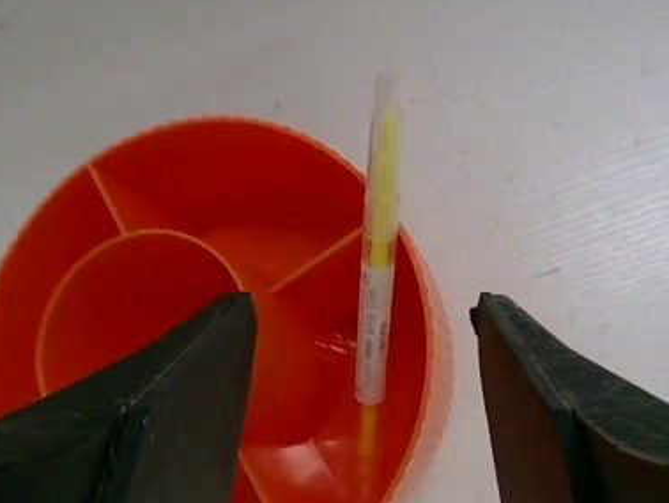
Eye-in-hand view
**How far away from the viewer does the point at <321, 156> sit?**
approximately 0.215 m

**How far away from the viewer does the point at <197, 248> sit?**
approximately 0.190 m

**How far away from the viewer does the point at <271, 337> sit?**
approximately 0.190 m

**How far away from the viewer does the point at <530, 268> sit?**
approximately 0.279 m

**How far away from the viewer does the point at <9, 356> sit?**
approximately 0.233 m

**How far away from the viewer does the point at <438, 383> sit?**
approximately 0.203 m

